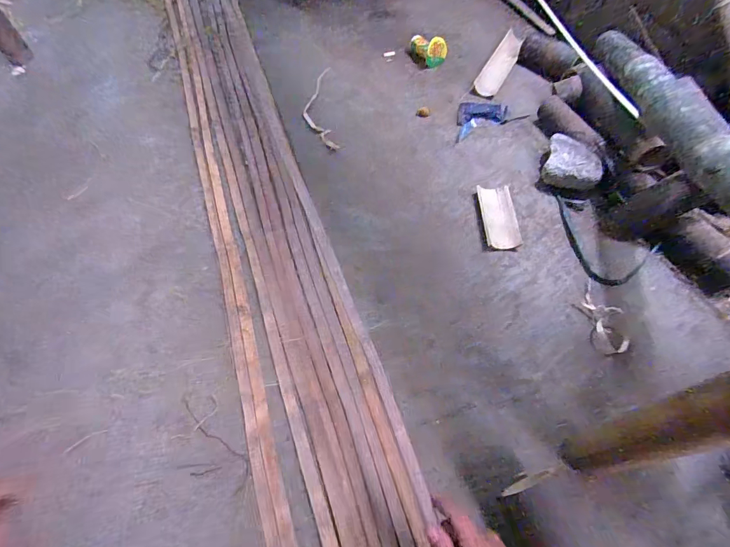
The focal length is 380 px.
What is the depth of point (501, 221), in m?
0.780
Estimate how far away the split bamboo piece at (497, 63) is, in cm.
105.4
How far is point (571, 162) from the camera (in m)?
0.787
